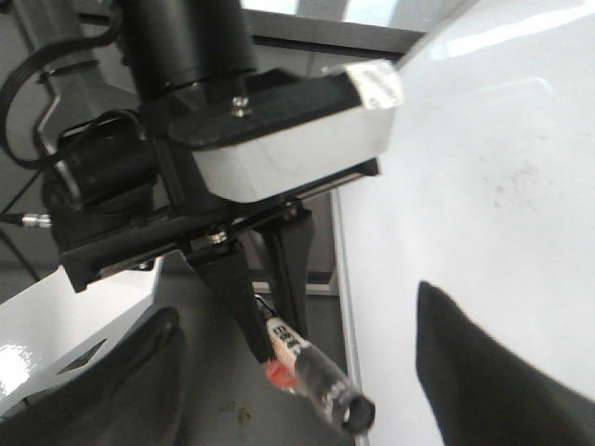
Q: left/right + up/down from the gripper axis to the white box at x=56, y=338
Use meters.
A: Left: 0.238 m; down: 0.203 m.
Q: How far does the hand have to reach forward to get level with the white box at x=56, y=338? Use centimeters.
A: 28.0 cm.
